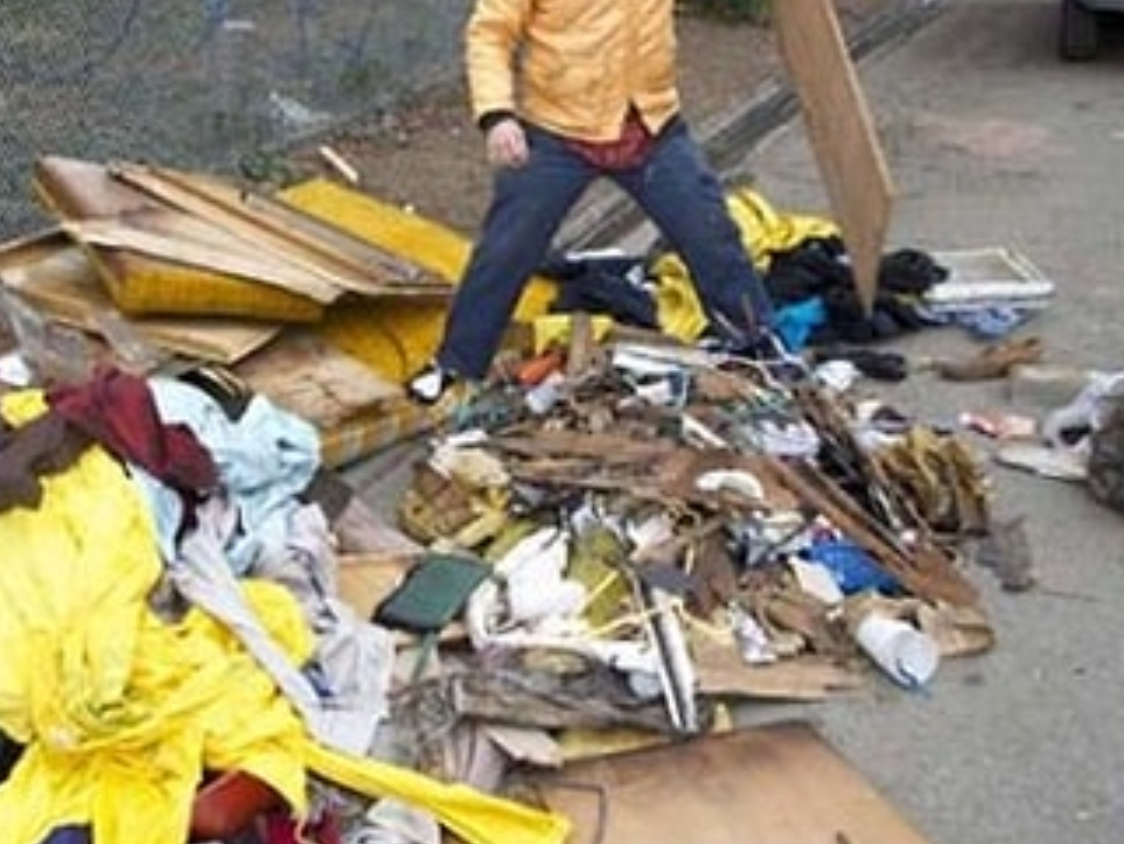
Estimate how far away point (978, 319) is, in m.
5.312
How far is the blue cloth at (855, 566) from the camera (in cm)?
352.9
